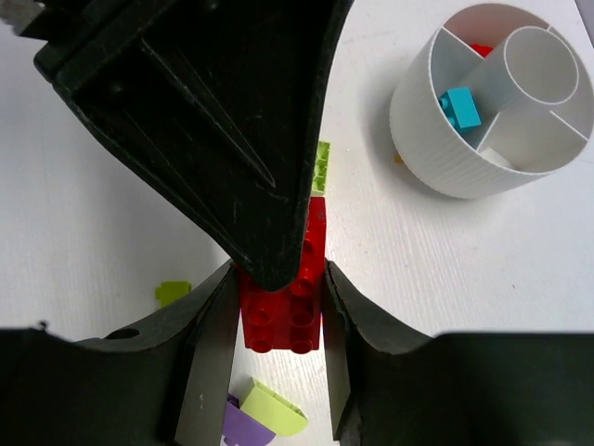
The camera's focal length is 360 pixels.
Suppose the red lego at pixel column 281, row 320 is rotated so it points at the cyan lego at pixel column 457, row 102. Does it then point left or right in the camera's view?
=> right
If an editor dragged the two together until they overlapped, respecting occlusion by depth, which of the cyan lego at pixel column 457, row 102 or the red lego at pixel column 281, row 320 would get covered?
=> the cyan lego
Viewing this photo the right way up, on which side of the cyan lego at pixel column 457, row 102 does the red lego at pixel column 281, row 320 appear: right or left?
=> left
